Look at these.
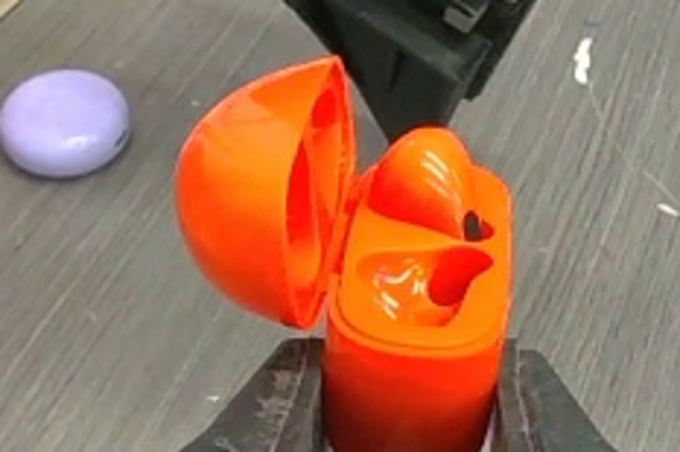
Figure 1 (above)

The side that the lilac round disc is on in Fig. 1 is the left.
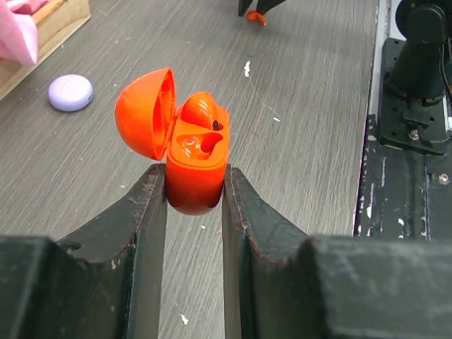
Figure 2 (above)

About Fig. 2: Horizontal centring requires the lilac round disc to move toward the right.
